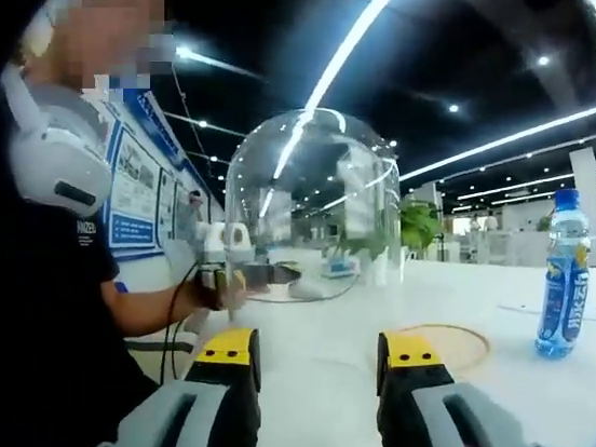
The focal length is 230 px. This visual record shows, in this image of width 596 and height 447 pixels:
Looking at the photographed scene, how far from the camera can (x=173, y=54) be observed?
5.798ft

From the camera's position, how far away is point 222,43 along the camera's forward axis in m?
1.845

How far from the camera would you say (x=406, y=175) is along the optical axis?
463.1cm

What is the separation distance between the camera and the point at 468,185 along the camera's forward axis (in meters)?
4.454

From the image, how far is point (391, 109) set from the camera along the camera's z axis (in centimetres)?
285.5

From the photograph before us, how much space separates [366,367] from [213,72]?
3152 mm

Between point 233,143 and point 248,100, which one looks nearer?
point 248,100

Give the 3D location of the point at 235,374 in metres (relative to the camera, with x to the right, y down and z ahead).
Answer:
(-0.023, 0.054, 0.067)

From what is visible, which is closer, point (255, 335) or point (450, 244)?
point (255, 335)

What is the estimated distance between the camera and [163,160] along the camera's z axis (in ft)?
9.091

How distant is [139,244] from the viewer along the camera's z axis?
83.00 inches

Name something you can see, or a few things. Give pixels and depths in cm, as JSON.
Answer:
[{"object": "wide white table", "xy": [484, 384], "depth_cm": 13.1}]

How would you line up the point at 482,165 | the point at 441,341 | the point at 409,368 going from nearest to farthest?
the point at 409,368, the point at 441,341, the point at 482,165

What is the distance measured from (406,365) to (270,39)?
8.805 ft

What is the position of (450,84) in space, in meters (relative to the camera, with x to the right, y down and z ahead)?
(1.913, -1.807, 2.053)

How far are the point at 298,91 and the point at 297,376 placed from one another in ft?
10.087

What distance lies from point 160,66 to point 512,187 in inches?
276.59

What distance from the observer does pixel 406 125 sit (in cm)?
313.5
